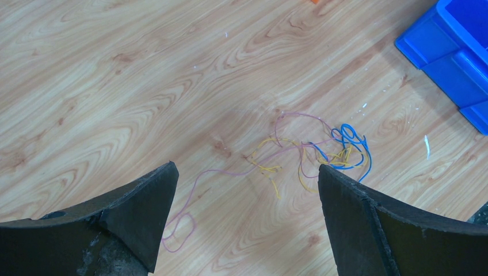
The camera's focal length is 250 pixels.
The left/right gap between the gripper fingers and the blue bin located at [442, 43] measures 0.24 m to the right.
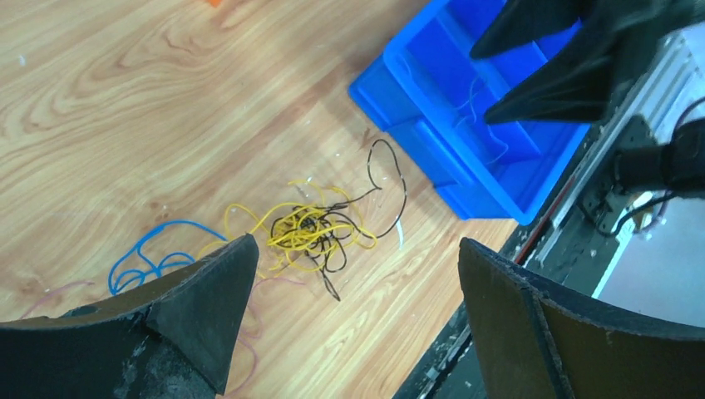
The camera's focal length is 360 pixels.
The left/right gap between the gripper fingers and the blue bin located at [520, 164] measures 0.17 m to the right.
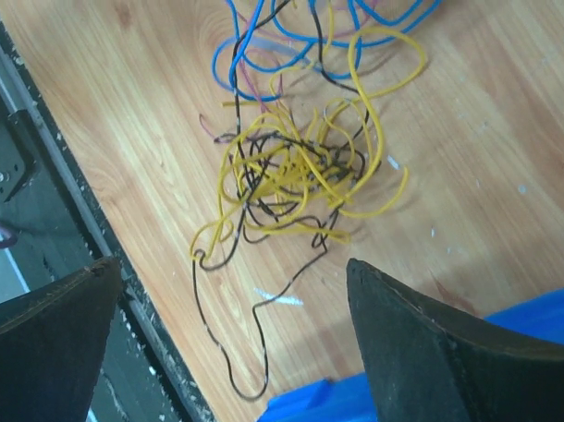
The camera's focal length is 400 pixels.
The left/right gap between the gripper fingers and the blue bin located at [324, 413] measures 0.04 m to the right.
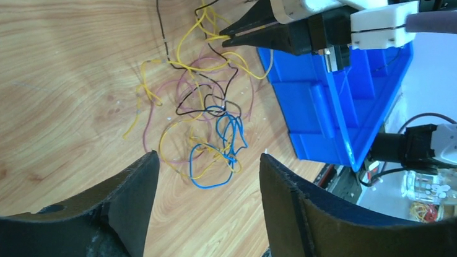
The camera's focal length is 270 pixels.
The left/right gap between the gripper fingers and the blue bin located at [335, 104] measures 0.14 m to the right.
